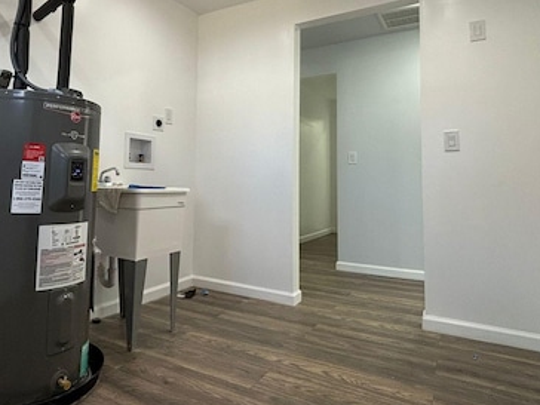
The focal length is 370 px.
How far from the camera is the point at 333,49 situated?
13.5ft

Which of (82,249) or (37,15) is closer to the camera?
(82,249)

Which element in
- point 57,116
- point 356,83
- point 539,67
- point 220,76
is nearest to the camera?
point 57,116

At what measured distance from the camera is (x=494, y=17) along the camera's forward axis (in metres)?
2.23

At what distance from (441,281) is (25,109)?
243 cm

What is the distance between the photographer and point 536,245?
2248mm

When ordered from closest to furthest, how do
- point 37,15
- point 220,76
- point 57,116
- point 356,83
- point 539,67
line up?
1. point 57,116
2. point 37,15
3. point 539,67
4. point 220,76
5. point 356,83

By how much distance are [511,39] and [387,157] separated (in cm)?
185

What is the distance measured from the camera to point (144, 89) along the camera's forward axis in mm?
2663

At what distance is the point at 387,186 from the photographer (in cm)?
400

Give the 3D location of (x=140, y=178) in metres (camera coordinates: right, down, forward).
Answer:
(-0.98, -0.19, 2.69)

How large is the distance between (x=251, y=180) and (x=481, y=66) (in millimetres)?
1743

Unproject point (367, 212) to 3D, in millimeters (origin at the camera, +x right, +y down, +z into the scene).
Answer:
(1009, 74, 4116)

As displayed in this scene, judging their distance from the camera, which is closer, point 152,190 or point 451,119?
point 152,190

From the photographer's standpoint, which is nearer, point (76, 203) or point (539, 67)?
point (76, 203)

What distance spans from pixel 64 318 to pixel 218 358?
0.83 m

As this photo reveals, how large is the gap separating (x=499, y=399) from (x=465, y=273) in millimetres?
789

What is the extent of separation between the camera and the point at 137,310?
2007 mm

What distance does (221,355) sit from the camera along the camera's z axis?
2.04 metres

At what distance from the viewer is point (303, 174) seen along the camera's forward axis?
608 centimetres

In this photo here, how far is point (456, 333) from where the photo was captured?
245 cm

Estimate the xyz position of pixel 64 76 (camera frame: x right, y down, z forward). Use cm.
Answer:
(-100, -61, 163)

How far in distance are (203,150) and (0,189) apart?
1.99 meters
